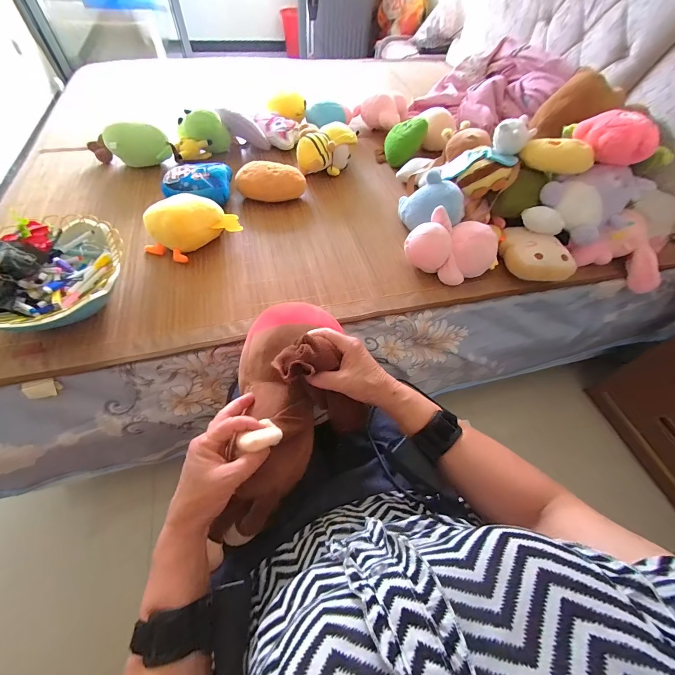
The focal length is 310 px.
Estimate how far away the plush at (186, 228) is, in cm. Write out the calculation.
Endpoints: (144, 228), (243, 228)
Physical span ≈ 23.7 cm
Apparent span = 243 - 144 = 99 px
Depth = focal length · physical span / apparent span = 310 · 23.7 / 99 = 74.2 cm
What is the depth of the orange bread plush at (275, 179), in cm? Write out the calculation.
Endpoints: (234, 178), (307, 185)
Physical span ≈ 21.6 cm
Apparent span = √((307 - 234)² + (185 - 178)²) = 73 px
Depth = focal length · physical span / apparent span = 310 · 21.6 / 73 = 91.7 cm
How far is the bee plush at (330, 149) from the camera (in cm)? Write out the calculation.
Endpoints: (297, 143), (356, 143)
Physical span ≈ 19.4 cm
Apparent span = 356 - 297 = 59 px
Depth = focal length · physical span / apparent span = 310 · 19.4 / 59 = 101.9 cm
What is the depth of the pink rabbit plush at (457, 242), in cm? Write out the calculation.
Endpoints: (411, 230), (497, 264)
Physical span ≈ 22.8 cm
Apparent span = √((497 - 411)² + (264 - 230)²) = 92 px
Depth = focal length · physical span / apparent span = 310 · 22.8 / 92 = 76.8 cm
